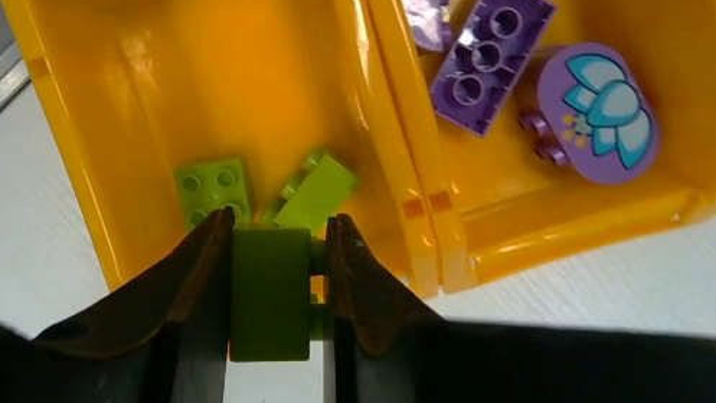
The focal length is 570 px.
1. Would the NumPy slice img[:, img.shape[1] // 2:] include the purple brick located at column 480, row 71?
yes
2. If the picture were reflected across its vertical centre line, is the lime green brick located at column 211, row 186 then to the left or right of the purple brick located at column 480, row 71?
right
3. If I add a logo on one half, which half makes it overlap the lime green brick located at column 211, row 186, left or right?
left
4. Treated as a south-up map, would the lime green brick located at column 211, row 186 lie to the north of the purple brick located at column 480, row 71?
yes
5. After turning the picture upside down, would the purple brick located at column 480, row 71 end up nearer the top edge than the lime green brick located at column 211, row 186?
no
